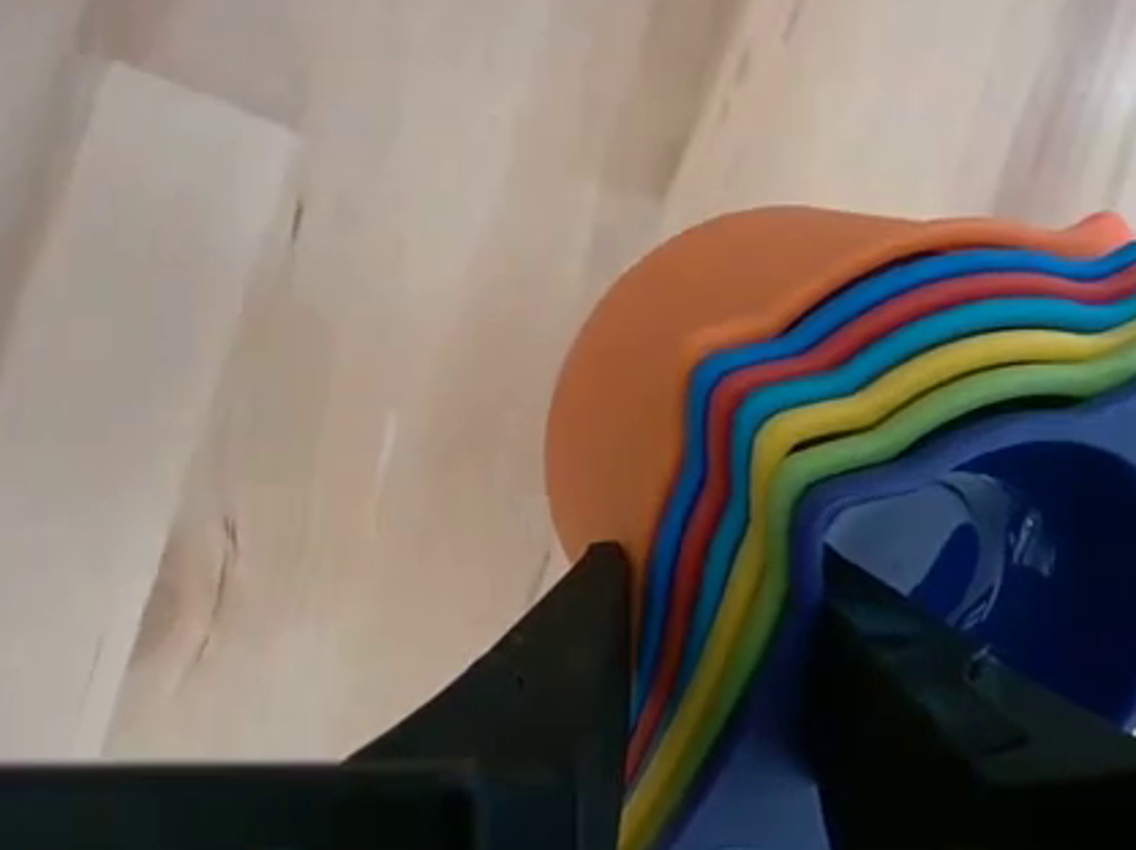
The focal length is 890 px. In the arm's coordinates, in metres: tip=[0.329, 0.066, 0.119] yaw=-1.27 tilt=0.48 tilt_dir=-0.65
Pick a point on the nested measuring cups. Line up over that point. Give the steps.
Nested measuring cups: at (911, 448)
Where the gripper would land: (468, 453)
Error right in the image ≈ 0.010 m
Error up in the image ≈ 0.018 m
Image right, in the arm's axes = (cos(yaw), sin(yaw)) = (cos(-1.27), sin(-1.27)) = (0.296, -0.955)
Image up, in the arm's axes = (-sin(yaw), cos(yaw)) = (0.955, 0.296)
Move = error right × image right + error up × image up = 0.010 × (0.296, -0.955) + 0.018 × (0.955, 0.296) = (0.020, -0.004) m
Target = tip + move = (0.329, 0.066) + (0.020, -0.004) = (0.349, 0.062) m
Distance to move = √(0.020² + (-0.004)²) = 0.02040 m
Already lined up (within 0.02 m)? 0.02040 ≥ 0.02, so no
